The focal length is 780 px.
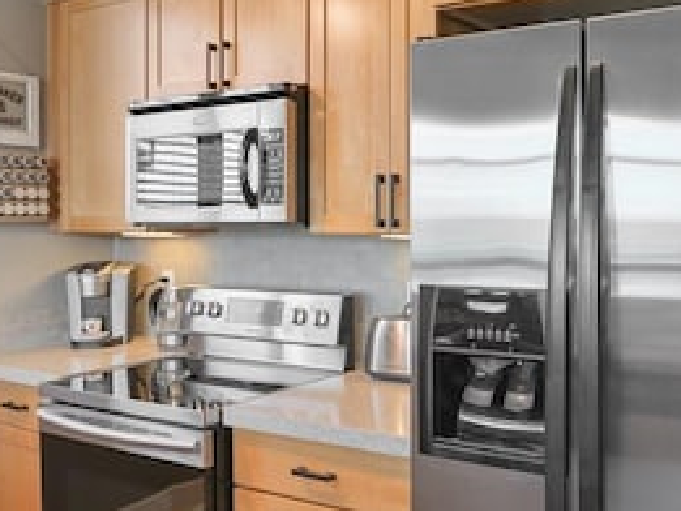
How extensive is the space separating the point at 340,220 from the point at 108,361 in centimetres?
111

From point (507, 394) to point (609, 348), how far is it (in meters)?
0.29

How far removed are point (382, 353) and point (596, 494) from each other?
3.52ft

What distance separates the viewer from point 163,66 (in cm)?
292

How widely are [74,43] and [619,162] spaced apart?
2.53 m

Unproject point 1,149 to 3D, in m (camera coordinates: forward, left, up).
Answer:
(3.25, 1.28, 0.42)

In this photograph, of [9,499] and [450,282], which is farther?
[9,499]

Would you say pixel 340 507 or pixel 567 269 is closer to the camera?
pixel 567 269

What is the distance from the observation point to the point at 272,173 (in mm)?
2506

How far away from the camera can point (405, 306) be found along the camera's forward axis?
263cm

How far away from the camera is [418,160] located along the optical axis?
172 centimetres

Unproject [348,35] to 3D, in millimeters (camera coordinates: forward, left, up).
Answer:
(2382, -34, 679)

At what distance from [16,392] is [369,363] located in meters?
1.31

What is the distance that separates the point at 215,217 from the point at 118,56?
33.9 inches

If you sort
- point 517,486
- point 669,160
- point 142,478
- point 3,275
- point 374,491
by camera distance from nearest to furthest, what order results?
point 669,160 < point 517,486 < point 374,491 < point 142,478 < point 3,275

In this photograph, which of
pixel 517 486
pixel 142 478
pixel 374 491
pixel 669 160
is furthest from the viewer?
pixel 142 478

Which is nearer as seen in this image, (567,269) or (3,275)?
(567,269)

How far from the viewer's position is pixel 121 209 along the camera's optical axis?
313 centimetres

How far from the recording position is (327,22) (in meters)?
2.43

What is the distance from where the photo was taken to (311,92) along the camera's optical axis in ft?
8.20

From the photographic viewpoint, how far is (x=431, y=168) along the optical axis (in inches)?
66.8

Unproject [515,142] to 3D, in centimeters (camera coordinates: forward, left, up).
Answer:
(156, -36, 23)

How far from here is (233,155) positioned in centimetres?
262
